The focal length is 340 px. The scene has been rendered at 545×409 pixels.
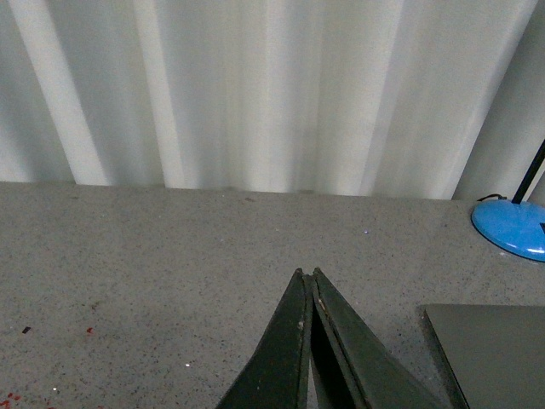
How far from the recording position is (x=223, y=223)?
50.4 centimetres

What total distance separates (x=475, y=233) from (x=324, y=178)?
0.245 metres

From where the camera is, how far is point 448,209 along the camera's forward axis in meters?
0.565

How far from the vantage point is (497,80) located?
471 millimetres

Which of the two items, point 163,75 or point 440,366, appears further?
point 163,75

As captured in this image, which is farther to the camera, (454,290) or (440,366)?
(454,290)

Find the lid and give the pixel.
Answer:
(495, 349)

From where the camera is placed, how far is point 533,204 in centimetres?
53.9

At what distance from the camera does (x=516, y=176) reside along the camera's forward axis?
556 mm

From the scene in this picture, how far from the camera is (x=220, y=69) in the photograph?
1.597 feet

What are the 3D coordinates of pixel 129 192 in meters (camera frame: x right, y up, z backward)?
(-0.236, 0.028, -0.564)

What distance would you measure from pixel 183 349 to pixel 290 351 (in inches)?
11.78

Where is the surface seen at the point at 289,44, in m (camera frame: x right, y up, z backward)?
(0.023, 0.220, -0.453)

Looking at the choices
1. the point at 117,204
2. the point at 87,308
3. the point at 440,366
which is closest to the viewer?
the point at 440,366

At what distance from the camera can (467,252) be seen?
18.59 inches

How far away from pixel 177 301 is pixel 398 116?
0.407m

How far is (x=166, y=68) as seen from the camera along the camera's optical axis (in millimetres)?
468

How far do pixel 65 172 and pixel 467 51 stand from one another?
0.669 meters
